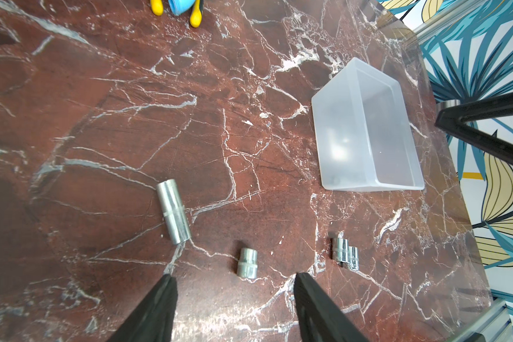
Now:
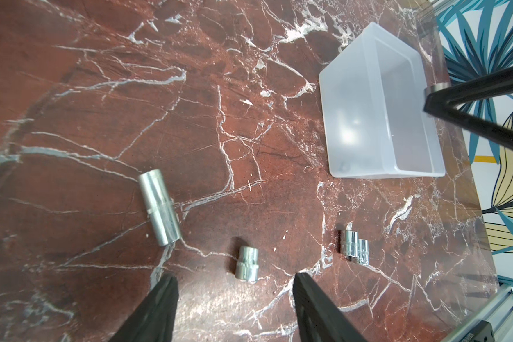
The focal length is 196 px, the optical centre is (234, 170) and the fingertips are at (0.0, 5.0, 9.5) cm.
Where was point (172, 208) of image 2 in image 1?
[184, 212]
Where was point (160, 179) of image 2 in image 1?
[174, 187]
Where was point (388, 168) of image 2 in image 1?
[370, 181]
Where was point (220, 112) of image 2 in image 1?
[224, 131]
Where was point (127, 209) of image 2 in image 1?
[146, 213]
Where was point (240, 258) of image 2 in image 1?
[241, 258]
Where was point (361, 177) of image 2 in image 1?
[351, 189]
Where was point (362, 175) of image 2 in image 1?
[351, 188]
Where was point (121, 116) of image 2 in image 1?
[143, 134]
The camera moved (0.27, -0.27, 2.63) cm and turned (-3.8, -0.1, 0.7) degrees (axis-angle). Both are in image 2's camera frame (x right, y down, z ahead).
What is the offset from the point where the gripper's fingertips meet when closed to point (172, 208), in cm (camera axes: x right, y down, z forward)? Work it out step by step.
Same point in image 1: (184, 212)
Lens distortion: small
Without the rotation = (184, 212) rotated by (3.8, 0.1, -0.7) degrees = (185, 199)
Parallax in x = 185 - 172 = 13 px
Pixels from centre = 185 - 234 = -49 px
Depth = (focal length · move right - pixels from centre · move ahead) / parallax = (196 · 0.27 - (-49) · 2.63) / 13 = (52.92 - (-128.87)) / 13 = 181.79 / 13 = 14.0 cm
Right of the camera ≈ -4.4 cm
Down from the camera ≈ 2.5 cm
Offset = (right, down, depth) - fingertips = (-4.4, 2.5, 14.0) - (0.0, 5.0, 9.5) = (-4.4, -2.5, 4.5) cm
Between the fingers? no
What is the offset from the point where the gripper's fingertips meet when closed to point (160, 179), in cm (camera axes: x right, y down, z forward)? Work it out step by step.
Same point in image 1: (174, 187)
Lens distortion: small
Without the rotation = (174, 187) rotated by (3.8, 0.1, -0.7) degrees = (175, 175)
Parallax in x = 175 - 160 = 15 px
Pixels from centre = 175 - 234 = -59 px
Depth = (focal length · move right - pixels from centre · move ahead) / parallax = (196 · 0.27 - (-59) · 2.63) / 15 = (52.92 - (-155.17)) / 15 = 208.09 / 15 = 13.9 cm
Right of the camera = (x - centre x) · depth / focal length = (160 - 234) · 13.9 / 196 = -5.2 cm
Down from the camera = (y - centre y) · depth / focal length = (179 - 170) · 13.9 / 196 = 0.6 cm
Offset = (right, down, depth) - fingertips = (-5.2, 0.6, 13.9) - (0.0, 5.0, 9.5) = (-5.2, -4.4, 4.4) cm
Between the fingers? no
